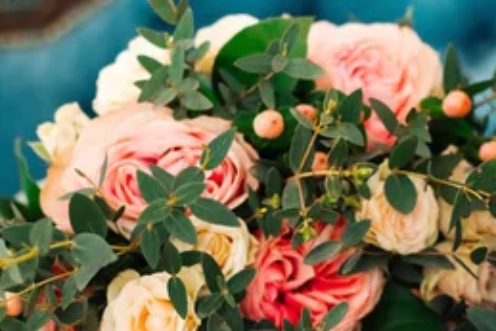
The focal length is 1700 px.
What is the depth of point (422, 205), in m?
0.77
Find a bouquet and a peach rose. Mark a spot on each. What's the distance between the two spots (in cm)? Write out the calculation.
Bouquet: at (232, 287), depth ≈ 75.2 cm
Peach rose: at (138, 154), depth ≈ 76.2 cm
Difference in the image plane ≈ 7.3 cm
Depth difference = 76.2 - 75.2 = 1.0 cm
Distance = √(difference in the image plane² + depth difference²) = √(7.3² + 1.0²) = 7.4 cm
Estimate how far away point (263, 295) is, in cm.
77.5
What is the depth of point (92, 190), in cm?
75.7
